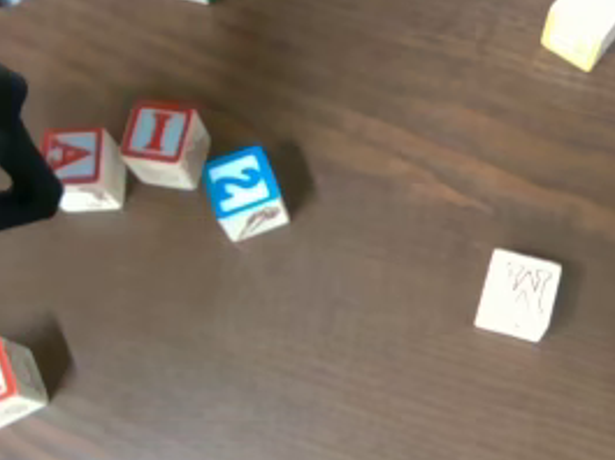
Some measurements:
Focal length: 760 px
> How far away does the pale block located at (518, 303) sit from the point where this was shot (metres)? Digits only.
0.32
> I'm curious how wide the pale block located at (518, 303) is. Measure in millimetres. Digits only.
30
